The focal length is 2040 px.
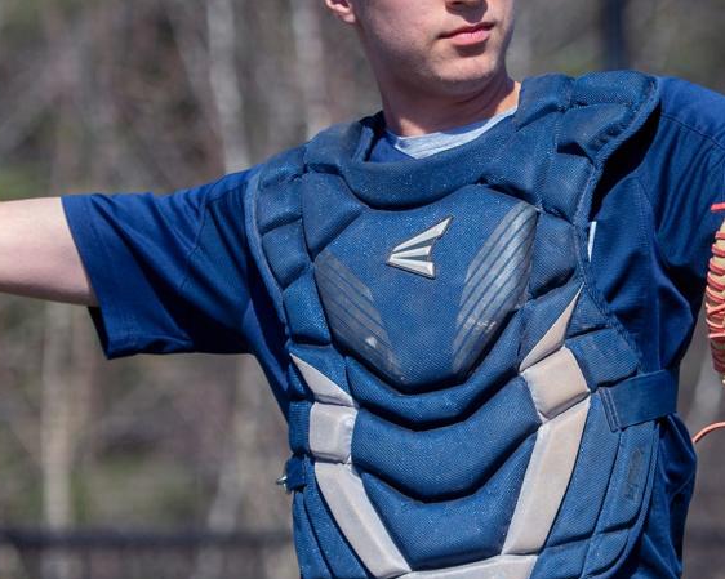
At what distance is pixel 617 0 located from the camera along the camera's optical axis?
8665 millimetres

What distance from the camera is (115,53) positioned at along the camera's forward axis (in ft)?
53.9

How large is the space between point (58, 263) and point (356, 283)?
45 centimetres

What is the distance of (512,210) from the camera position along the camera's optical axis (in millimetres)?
2445

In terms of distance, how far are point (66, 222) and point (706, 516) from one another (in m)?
15.6

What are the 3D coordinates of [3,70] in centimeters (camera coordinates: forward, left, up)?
(1726, 299, 183)

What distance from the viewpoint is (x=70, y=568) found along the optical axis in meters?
14.3

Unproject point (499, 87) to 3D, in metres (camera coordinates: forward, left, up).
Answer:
(2.62, -0.18, 0.26)

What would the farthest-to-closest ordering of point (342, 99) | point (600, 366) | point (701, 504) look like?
point (701, 504) → point (342, 99) → point (600, 366)

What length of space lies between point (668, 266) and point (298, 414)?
1.63 ft

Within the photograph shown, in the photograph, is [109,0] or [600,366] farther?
[109,0]

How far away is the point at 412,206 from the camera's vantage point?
252cm

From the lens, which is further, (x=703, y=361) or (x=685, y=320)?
(x=703, y=361)

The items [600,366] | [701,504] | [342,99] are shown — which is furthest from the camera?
[701,504]

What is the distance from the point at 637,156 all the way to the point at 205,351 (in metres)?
0.68

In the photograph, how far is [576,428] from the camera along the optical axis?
2.37m

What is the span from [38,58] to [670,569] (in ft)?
49.0

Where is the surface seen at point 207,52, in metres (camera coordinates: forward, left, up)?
(15.83, 1.19, 1.83)

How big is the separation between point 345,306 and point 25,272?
46cm

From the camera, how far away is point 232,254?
2711 millimetres

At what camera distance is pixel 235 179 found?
9.01ft

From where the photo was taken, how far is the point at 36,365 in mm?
17144

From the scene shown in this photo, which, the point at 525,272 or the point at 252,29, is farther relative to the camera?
the point at 252,29
